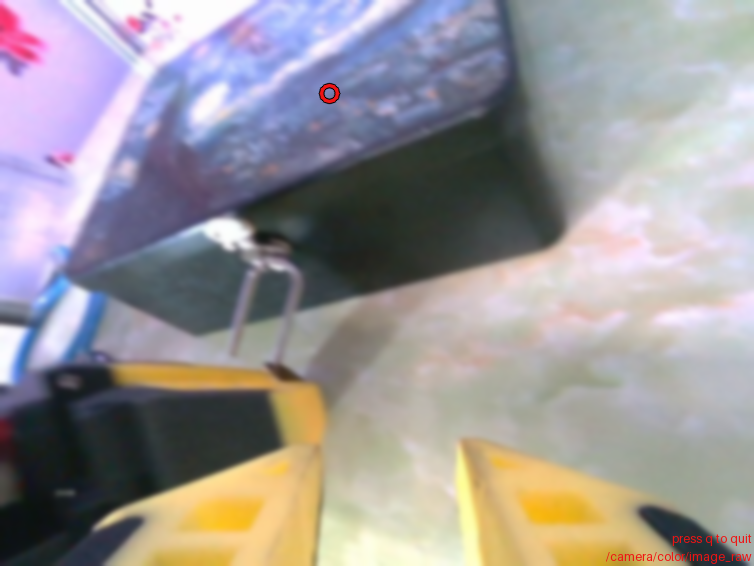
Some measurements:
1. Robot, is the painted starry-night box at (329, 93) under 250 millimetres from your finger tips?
yes
